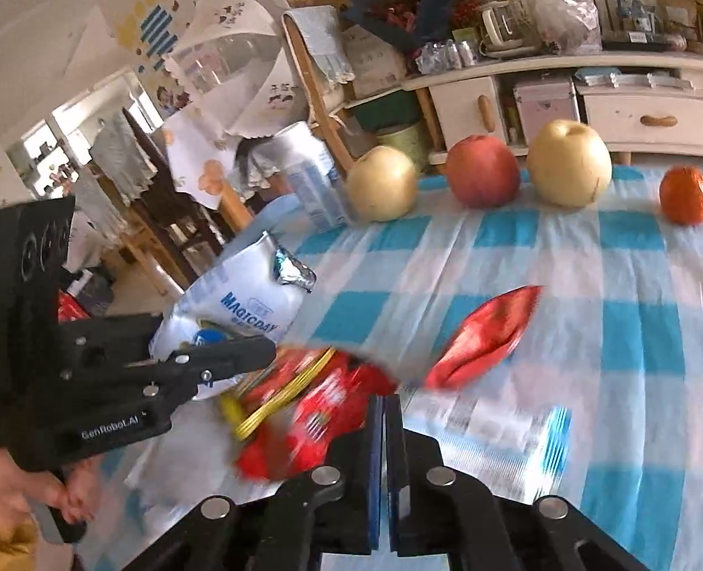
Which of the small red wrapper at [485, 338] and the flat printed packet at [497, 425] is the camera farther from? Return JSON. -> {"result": "small red wrapper"}
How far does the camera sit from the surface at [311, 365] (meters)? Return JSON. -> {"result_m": 0.231}
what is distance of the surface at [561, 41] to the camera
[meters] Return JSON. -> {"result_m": 0.801}
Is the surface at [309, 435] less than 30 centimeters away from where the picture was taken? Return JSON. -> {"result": true}
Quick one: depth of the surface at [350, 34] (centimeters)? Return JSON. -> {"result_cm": 125.3}
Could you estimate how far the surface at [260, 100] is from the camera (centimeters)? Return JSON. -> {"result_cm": 113.7}
